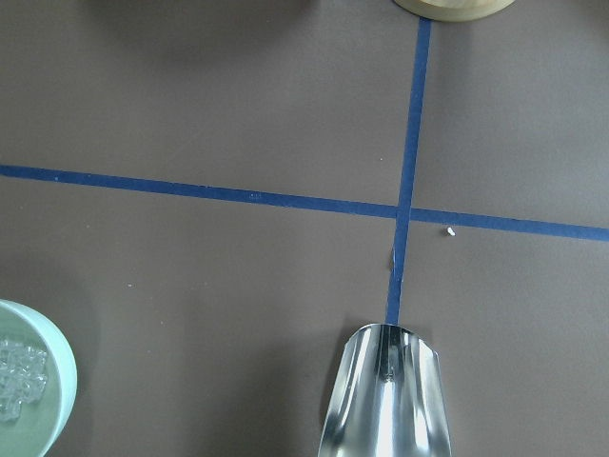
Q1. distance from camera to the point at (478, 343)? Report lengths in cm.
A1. Roughly 34.7 cm.

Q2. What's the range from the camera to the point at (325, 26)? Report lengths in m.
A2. 0.356 m from the camera.

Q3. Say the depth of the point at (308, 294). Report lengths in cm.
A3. 35.4 cm from the camera.

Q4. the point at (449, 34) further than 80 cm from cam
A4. no

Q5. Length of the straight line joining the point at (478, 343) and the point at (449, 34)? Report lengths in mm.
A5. 246 mm

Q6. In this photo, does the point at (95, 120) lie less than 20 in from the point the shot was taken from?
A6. yes

